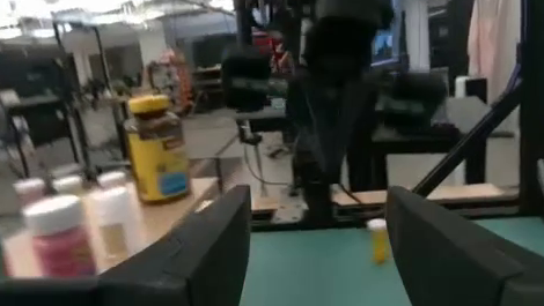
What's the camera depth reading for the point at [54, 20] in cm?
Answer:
Maybe 422 centimeters.
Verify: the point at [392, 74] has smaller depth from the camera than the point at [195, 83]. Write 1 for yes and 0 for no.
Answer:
1
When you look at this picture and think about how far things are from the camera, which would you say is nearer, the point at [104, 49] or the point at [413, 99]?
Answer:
The point at [413, 99], it seems.
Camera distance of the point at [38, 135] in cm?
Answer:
The camera is 374 centimeters from the point at [38, 135].
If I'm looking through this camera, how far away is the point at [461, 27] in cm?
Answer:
Estimated at 457 centimeters.
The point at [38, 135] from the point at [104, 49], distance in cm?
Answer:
Estimated: 130 centimeters.
